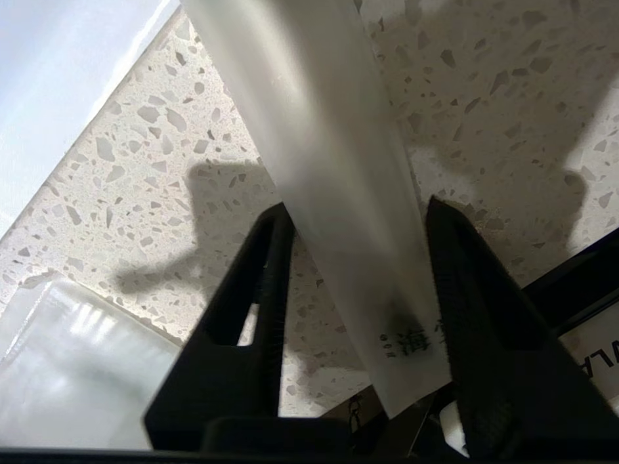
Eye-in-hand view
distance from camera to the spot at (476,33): 4.0 in
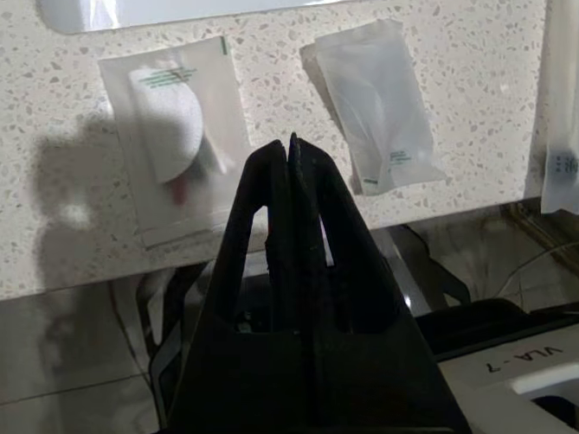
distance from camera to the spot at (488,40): 13.0 in
